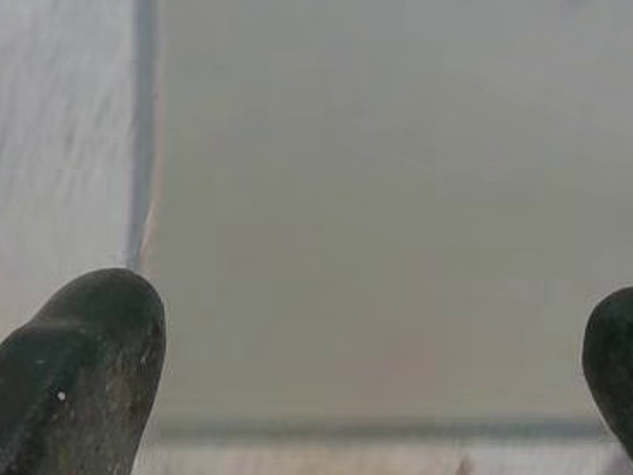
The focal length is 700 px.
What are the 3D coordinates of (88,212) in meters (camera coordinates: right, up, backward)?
(-0.048, 0.005, -0.149)

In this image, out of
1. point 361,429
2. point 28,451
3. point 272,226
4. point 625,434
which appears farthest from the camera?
point 361,429

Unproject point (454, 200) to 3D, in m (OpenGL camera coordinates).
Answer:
(0.032, 0.009, -0.162)

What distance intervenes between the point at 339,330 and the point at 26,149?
8.1 centimetres

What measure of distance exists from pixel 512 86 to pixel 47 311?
11.2cm

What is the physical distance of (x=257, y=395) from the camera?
175mm

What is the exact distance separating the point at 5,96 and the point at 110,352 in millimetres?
82

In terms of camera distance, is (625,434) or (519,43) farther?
(519,43)

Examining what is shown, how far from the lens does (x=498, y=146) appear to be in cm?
15.8

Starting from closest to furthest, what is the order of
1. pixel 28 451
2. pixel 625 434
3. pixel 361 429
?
pixel 28 451 → pixel 625 434 → pixel 361 429

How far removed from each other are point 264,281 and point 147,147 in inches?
1.57

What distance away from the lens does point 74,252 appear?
15.1 cm

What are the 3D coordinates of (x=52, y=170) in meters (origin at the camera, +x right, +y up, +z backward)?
(-0.054, 0.014, -0.144)

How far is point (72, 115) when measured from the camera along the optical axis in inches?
5.55

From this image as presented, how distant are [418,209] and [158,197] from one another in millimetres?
58

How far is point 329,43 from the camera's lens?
0.470 ft

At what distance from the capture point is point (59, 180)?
0.477 feet

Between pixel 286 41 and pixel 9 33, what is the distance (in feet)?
0.173

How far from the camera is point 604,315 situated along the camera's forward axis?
9.7 centimetres

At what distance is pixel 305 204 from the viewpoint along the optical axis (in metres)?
0.156

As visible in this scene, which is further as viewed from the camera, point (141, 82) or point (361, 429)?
point (361, 429)

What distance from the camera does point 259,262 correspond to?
16.0 cm

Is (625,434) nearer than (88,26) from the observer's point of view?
Yes
